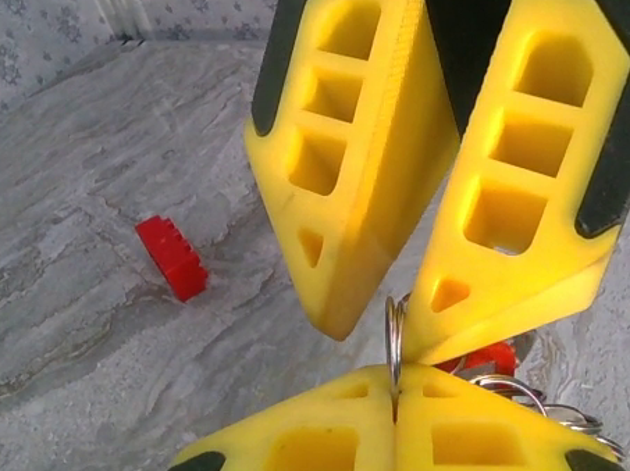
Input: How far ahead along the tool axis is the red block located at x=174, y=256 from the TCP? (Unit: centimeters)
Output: The red block located at x=174, y=256 is 24.2 centimeters ahead.
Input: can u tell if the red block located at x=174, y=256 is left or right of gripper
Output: left
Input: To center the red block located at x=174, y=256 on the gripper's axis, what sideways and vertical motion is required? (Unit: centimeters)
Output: Move the gripper 14.5 centimeters left and 12.6 centimeters down.
